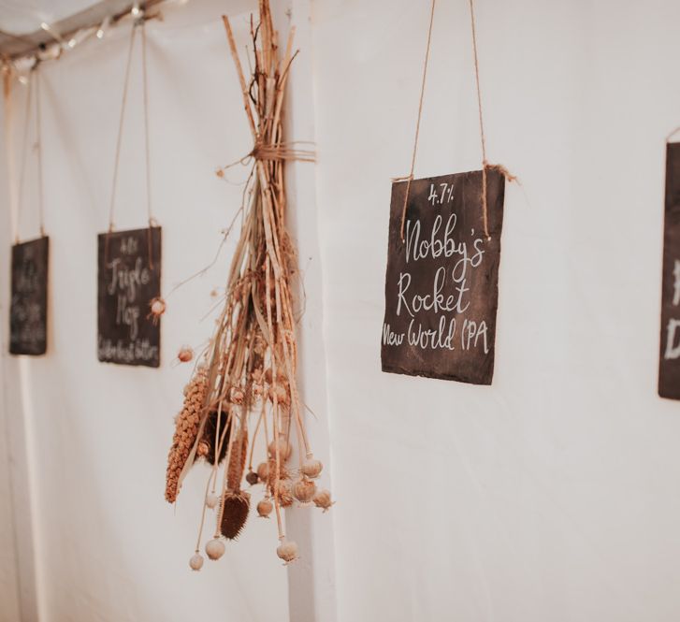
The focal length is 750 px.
The dried seed head at [185, 432] measures 3.3 centimetres across.
If the hanging cord at [146, 136] and the dried seed head at [185, 432] were placed side by side, the bigger would be the hanging cord.
In this image, the depth of the dried seed head at [185, 432] is roughly 111.2 centimetres.
